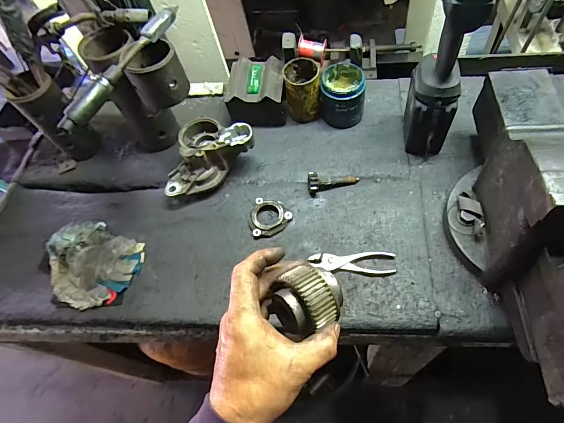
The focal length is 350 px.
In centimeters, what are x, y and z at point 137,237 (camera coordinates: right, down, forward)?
(-27.7, 5.0, 70.7)

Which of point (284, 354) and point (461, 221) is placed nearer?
point (284, 354)

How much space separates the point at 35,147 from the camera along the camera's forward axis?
0.847m

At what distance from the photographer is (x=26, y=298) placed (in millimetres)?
679

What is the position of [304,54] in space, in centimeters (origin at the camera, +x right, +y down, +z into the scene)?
(4.8, -32.5, 71.2)

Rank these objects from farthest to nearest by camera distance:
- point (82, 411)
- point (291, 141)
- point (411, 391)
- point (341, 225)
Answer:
point (82, 411), point (411, 391), point (291, 141), point (341, 225)

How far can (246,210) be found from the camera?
0.689m

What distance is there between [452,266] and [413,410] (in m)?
0.843

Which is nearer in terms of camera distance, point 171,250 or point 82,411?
point 171,250

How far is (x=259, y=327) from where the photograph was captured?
28.4 cm

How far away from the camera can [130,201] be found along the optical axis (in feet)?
2.473

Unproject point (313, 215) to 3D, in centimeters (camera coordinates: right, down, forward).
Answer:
(6.3, 0.7, 66.3)

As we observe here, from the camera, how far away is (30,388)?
55.32 inches

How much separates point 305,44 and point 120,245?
53.6cm

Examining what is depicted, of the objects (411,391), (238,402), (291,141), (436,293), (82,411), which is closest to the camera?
(238,402)

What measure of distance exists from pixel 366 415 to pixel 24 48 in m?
1.349

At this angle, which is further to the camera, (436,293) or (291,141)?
(291,141)

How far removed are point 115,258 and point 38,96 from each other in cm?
32.0

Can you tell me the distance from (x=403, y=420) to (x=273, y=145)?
1.038 m

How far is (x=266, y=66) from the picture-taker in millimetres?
753

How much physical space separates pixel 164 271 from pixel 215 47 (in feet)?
1.981

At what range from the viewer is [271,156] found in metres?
0.742

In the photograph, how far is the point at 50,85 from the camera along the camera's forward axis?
2.234ft
